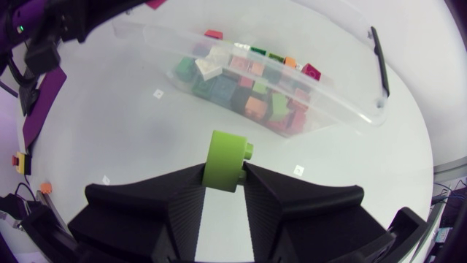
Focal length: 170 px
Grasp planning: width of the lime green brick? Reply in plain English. It's about 1.8 cm across.
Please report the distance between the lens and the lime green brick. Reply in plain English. It's roughly 8.1 cm from the lens.
